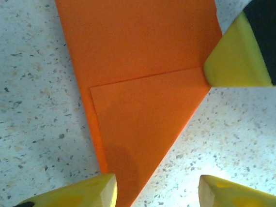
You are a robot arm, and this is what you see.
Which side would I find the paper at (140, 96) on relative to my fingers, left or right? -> left
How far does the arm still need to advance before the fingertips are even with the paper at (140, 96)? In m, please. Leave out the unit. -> 0.050
